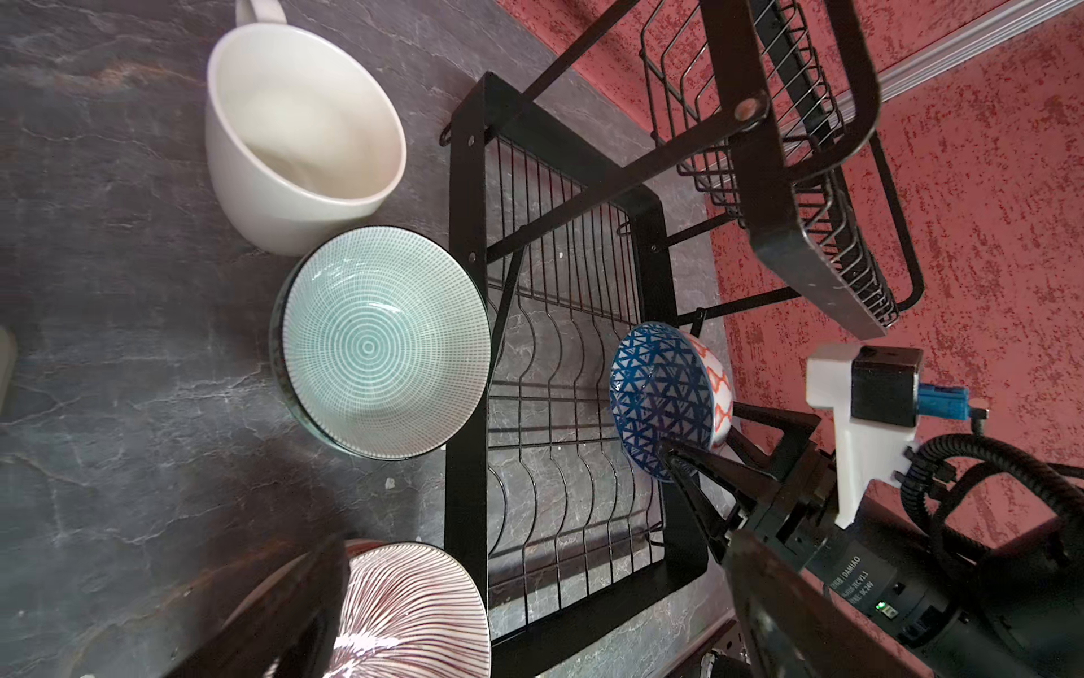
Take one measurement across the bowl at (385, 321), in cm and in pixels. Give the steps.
Real size: about 11.0 cm
Edge pixels: (385, 226), (385, 459)
Apparent size = 459 - 226 = 233 px
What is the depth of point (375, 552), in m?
0.163
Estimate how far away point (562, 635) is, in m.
0.277
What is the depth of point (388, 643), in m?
0.197
